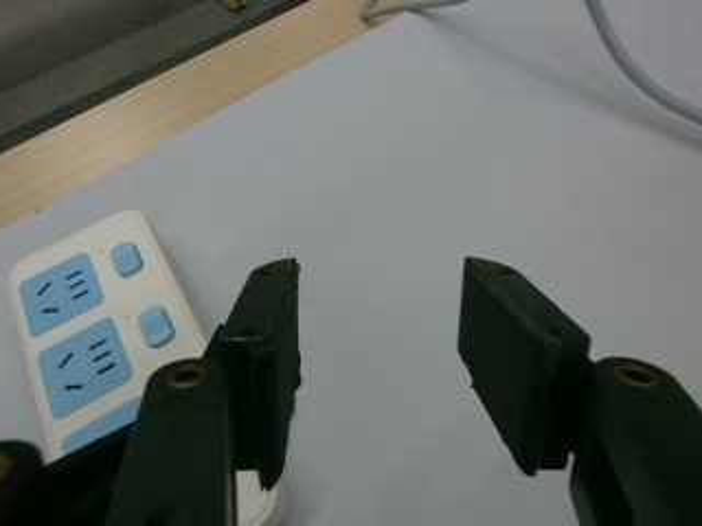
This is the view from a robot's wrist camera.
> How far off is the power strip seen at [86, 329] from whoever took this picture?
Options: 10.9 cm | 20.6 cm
20.6 cm
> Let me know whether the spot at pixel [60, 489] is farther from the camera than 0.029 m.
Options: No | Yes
Yes
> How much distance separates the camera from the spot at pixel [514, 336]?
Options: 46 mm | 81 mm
81 mm
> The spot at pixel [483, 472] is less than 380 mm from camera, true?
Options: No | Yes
Yes
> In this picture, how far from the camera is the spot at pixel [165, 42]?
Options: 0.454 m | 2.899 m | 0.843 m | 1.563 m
1.563 m
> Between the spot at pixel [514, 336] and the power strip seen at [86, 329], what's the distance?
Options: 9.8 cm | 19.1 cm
19.1 cm
